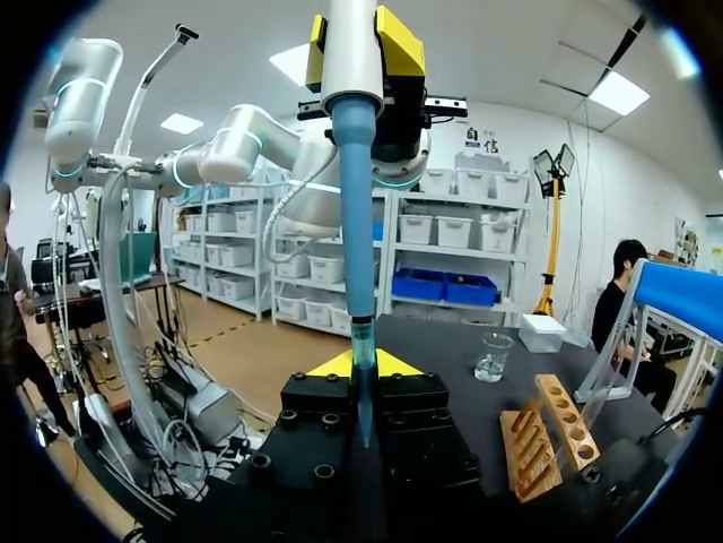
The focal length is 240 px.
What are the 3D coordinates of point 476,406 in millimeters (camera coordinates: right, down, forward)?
(179, 231, 307)

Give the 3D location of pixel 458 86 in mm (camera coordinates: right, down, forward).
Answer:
(941, -1821, 1808)

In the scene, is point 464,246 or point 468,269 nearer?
point 464,246

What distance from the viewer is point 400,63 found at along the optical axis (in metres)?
0.089

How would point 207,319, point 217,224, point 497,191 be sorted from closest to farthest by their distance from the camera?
1. point 497,191
2. point 207,319
3. point 217,224

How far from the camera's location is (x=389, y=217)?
190.1 cm

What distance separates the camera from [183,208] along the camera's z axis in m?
2.959

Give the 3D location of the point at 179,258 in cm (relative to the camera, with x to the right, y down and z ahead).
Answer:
(-310.2, -9.8, 306.1)

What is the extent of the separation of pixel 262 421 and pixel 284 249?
6.905 ft

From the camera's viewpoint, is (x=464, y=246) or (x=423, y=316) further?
(x=423, y=316)

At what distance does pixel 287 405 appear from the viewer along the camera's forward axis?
7.7 centimetres

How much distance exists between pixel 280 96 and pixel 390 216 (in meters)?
2.113

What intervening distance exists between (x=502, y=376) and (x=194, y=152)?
88.4cm

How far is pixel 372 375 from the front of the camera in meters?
0.103

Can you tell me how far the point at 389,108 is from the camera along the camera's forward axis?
0.490 feet

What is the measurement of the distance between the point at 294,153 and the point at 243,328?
2123 mm

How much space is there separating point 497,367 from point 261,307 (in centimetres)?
259.6

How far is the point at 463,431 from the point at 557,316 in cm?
250.3

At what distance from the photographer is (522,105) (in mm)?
1769

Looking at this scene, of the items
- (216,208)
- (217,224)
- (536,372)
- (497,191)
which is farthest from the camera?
(216,208)

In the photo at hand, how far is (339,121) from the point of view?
0.075 meters

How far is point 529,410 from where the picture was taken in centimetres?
20.9

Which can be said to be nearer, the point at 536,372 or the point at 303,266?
the point at 536,372
